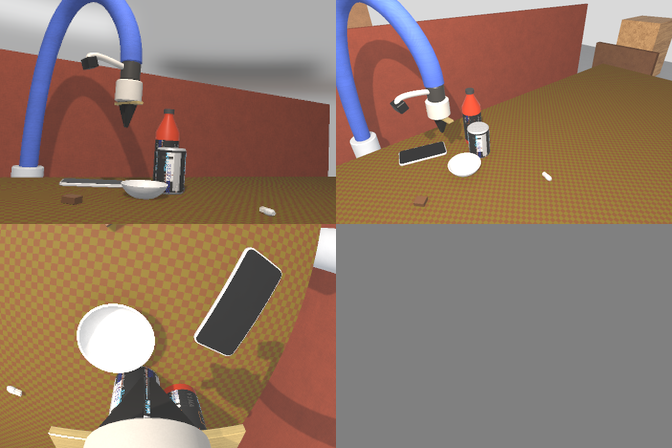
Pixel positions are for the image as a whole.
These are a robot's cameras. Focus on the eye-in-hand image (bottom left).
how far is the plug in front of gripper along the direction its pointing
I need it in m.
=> 0.139
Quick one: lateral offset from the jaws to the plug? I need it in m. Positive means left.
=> 0.262
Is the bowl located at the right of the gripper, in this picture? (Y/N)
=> N
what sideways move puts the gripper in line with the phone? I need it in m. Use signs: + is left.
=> -0.134
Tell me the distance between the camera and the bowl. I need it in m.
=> 0.298
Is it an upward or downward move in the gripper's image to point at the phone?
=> up
